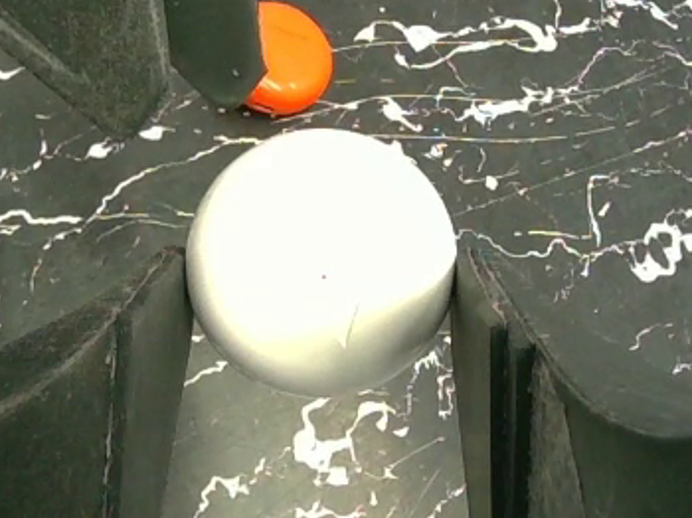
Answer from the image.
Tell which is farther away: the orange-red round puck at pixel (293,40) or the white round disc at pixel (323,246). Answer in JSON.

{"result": "orange-red round puck"}

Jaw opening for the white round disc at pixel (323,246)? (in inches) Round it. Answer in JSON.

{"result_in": 2}

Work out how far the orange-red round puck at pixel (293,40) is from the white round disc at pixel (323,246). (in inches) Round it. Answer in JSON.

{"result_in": 8}

